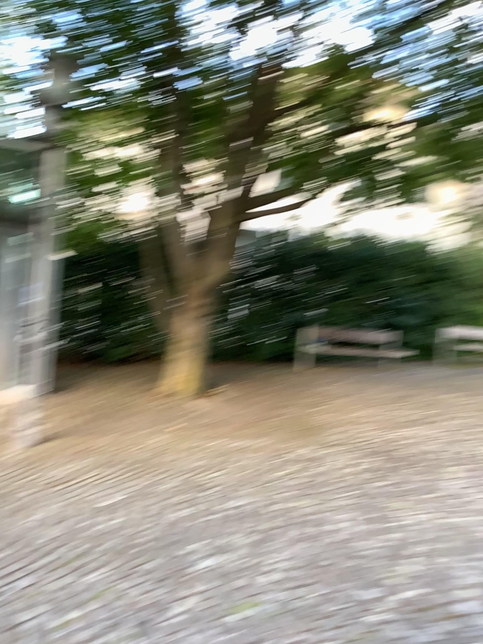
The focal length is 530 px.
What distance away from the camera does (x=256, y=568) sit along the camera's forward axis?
2539mm

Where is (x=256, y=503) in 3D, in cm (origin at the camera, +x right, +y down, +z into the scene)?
(10, 119, 339)

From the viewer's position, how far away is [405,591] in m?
2.34

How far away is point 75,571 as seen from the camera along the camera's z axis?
249 cm

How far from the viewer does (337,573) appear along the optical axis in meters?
2.49

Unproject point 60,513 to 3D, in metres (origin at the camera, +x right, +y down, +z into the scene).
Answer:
(-1.08, 1.19, 3.21)

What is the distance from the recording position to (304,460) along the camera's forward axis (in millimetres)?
4336

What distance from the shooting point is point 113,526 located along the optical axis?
3014mm

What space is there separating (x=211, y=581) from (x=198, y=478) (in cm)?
147

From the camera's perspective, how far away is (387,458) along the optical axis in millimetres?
4371

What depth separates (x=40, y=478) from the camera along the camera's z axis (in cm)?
386

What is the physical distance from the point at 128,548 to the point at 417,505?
179 centimetres

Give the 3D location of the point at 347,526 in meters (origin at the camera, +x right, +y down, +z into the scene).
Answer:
(0.61, 1.20, 3.03)

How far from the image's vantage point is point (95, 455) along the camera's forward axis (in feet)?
14.4
